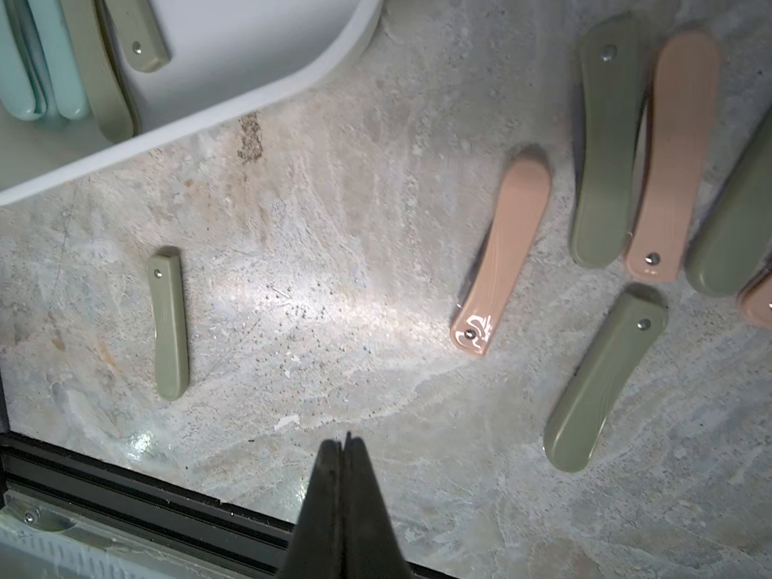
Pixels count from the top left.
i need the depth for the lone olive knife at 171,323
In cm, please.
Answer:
Approximately 24.0 cm.
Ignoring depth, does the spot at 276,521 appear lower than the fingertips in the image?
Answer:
Yes.
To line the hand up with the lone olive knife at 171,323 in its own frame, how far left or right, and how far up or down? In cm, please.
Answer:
10.7 cm left, 6.0 cm down.
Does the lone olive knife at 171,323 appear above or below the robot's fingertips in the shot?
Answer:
Above.
